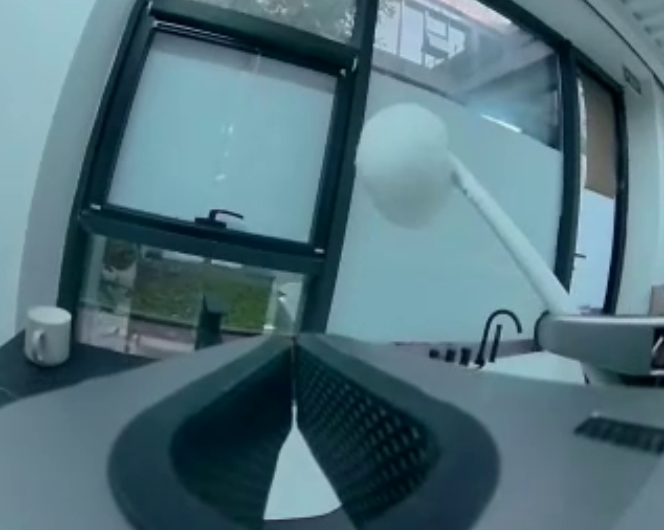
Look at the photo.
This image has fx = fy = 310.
As seen in the photo, which lies farther from the camera: the point at (193, 103) or the point at (520, 195)? the point at (520, 195)
distance from camera to the point at (151, 15) in m? Roughly is fine. 1.0 metres
Say whether the point at (422, 262) is located less than 0.91 metres from the camera that shot this. no
how far is it the point at (422, 262) to the point at (193, 103)
Measure in m. Roughly is fine. 1.4 metres
If I'm looking through this camera, how far away is the point at (560, 5) in m? Roughly is fine. 1.8 metres
The point at (587, 204): more than 1.6 metres from the lens or not? yes
Depth to the point at (248, 233), please. Measure in m. Roughly is fine. 1.4 metres
